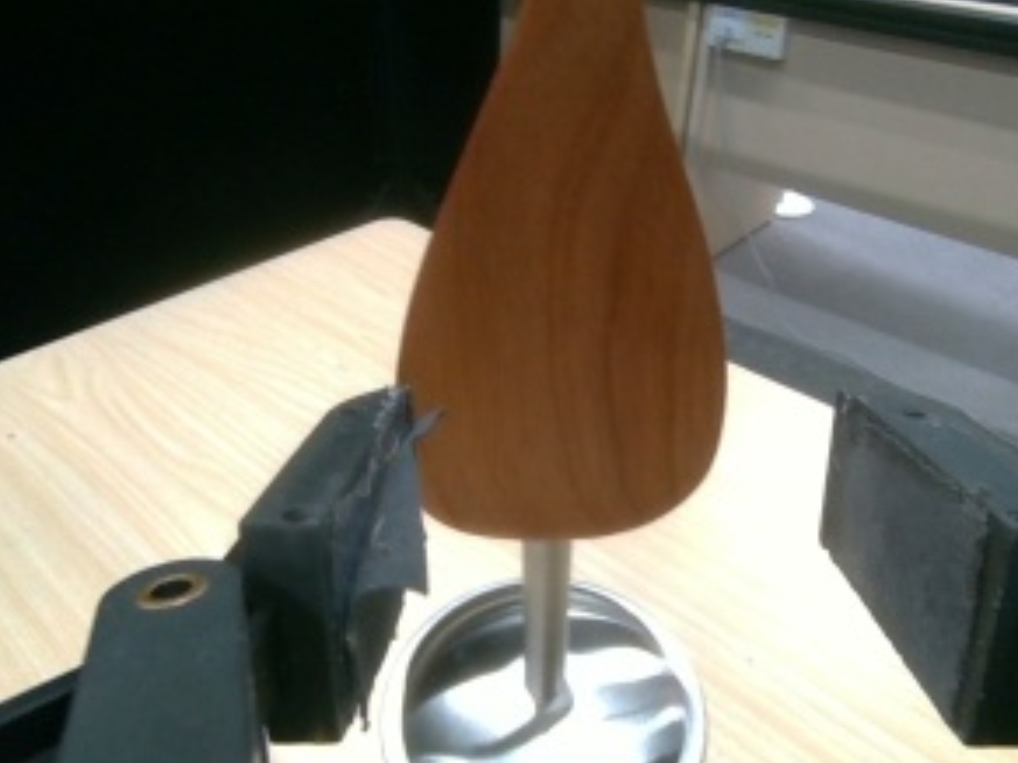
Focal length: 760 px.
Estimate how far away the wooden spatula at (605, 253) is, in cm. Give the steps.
Real span ≈ 5.8 cm
Edges: (428, 253), (708, 253)
Apparent span = 708 - 428 = 280 px
Depth = focal length * real span / apparent span = 760 * 5.8 / 280 = 15.7 cm
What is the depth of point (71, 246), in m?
1.176
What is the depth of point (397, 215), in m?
1.736
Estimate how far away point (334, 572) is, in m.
0.071
